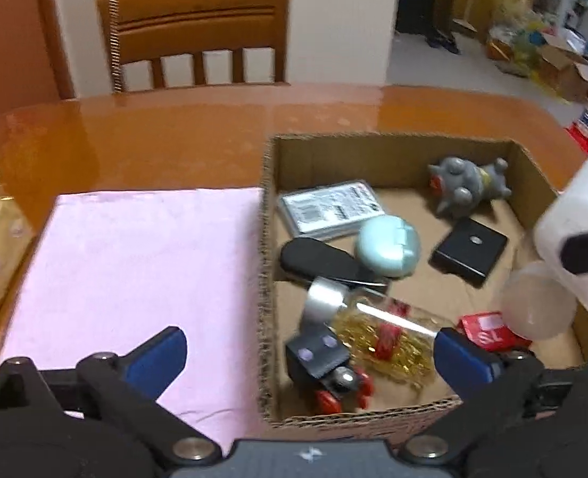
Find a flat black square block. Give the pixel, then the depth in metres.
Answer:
(470,245), 0.314 metres

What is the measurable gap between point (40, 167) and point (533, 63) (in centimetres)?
352.5

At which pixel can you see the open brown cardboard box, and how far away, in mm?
(267, 285), 229 mm

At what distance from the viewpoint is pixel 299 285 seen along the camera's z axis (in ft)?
0.98

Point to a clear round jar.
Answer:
(536,301)

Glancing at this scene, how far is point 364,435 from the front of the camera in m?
0.19

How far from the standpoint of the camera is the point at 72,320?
0.28 metres

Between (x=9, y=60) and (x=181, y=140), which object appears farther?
(x=9, y=60)

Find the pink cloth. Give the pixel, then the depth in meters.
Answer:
[129, 263], 0.326 meters

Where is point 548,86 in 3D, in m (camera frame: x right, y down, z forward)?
(2.016, -1.222, 2.519)

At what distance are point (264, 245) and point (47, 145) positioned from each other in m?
0.41

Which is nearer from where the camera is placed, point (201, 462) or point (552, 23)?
point (201, 462)

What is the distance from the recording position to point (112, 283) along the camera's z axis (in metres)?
0.31

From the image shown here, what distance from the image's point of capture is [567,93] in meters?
2.42

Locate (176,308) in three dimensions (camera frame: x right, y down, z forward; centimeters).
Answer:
(-9.2, 5.4, 29.6)

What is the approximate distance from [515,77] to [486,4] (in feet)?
2.97

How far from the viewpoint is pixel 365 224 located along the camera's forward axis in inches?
12.56

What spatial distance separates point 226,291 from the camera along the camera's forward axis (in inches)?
12.18

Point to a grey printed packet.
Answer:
(329, 210)

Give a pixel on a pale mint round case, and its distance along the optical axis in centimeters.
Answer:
(387,247), 29.7 centimeters

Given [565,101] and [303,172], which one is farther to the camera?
[565,101]

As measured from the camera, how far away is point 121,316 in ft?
0.95
